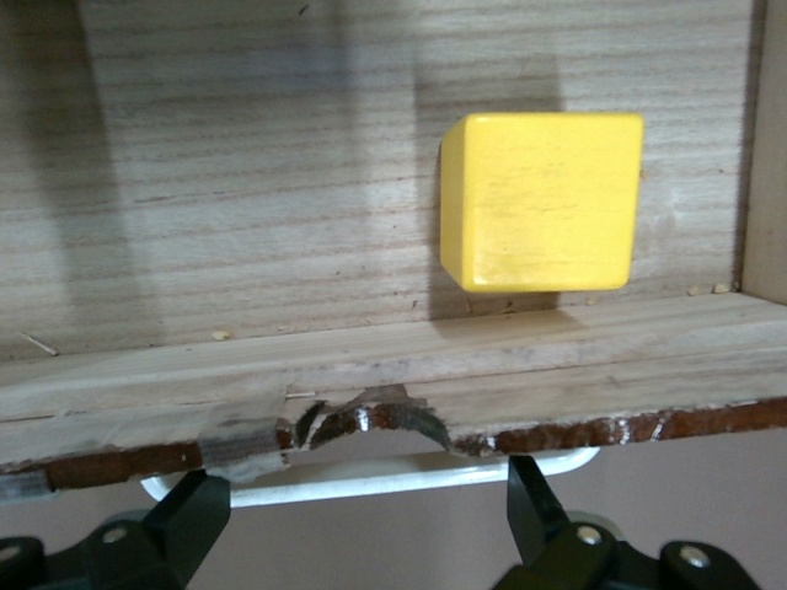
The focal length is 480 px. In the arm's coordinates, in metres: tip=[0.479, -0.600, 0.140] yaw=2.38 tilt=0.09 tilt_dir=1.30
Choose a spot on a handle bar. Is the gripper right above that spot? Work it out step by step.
Handle bar: at (369, 479)
Going straight down, the gripper lands at: (369, 419)
Offset right in the picture: about 0.000 m
Offset up in the picture: about -0.015 m
Picture right, in the arm's axes = (cos(yaw), sin(yaw)) = (cos(2.38), sin(2.38)) = (-0.724, 0.690)
Picture up, in the arm's axes = (-sin(yaw), cos(yaw)) = (-0.690, -0.724)
Move = offset right * picture right + offset up * picture up = 0.000 * (-0.724, 0.690) + (-0.015) * (-0.690, -0.724) = (0.010, 0.011) m
Target = tip + move = (0.479, -0.600) + (0.010, 0.011) = (0.489, -0.589) m
Distance to move = sqrt(0.010^2 + 0.011^2) = 0.015 m
Lined up (within 0.02 m)? 0.015 < 0.02, so yes
